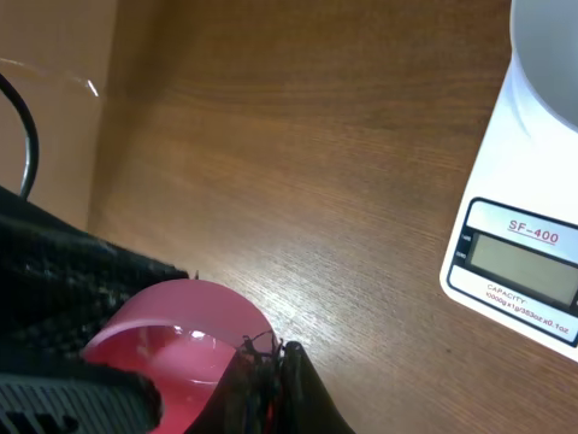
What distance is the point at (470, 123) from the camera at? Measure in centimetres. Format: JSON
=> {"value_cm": 24.6}
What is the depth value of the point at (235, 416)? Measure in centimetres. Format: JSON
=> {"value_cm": 6.0}
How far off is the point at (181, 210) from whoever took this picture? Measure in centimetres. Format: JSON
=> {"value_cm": 51.6}
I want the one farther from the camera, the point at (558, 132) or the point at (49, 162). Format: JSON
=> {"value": "point at (49, 162)"}
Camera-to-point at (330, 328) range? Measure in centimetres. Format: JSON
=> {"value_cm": 32.0}
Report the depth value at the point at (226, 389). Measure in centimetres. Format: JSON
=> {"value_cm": 6.6}
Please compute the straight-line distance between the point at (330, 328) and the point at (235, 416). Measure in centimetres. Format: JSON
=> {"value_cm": 27.0}
